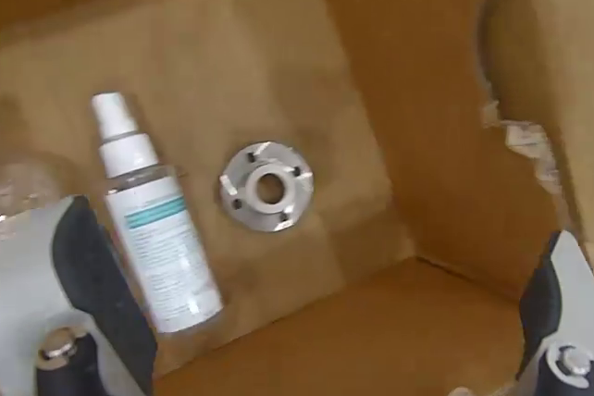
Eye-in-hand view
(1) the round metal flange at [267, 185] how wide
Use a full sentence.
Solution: A grasp on the round metal flange at [267, 185] requires a jaw opening of about 0.056 m.
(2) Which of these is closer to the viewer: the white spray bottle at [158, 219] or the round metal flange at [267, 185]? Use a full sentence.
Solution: Looking at the white spray bottle at [158, 219] and the round metal flange at [267, 185], what sits nearer the lens is the white spray bottle.
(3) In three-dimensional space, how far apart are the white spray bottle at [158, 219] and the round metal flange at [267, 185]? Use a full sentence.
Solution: The straight-line distance between the white spray bottle at [158, 219] and the round metal flange at [267, 185] is 0.071 m.
